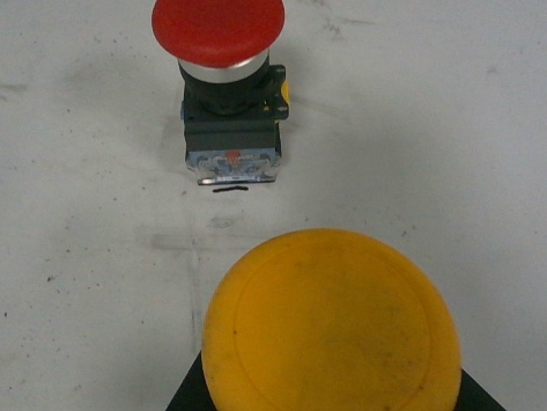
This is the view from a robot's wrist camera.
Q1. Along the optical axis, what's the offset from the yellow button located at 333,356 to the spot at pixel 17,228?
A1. Compared with the yellow button located at 333,356, the spot at pixel 17,228 is farther from the lens by 11.3 centimetres.

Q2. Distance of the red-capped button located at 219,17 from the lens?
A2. Measured from the camera, the red-capped button located at 219,17 is 12.8 centimetres away.

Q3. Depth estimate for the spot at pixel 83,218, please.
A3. The camera sees the spot at pixel 83,218 at a depth of 18.1 centimetres.

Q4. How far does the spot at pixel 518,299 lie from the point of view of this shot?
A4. The spot at pixel 518,299 sits 16.7 centimetres from the camera.

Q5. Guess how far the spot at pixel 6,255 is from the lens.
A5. The estimated depth of the spot at pixel 6,255 from the camera is 17.3 centimetres.

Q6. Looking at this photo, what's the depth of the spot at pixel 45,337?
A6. By my estimate, the spot at pixel 45,337 is 15.8 centimetres from the camera.

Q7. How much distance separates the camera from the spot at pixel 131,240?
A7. From the viewpoint of this photo, the spot at pixel 131,240 is 17.6 centimetres away.

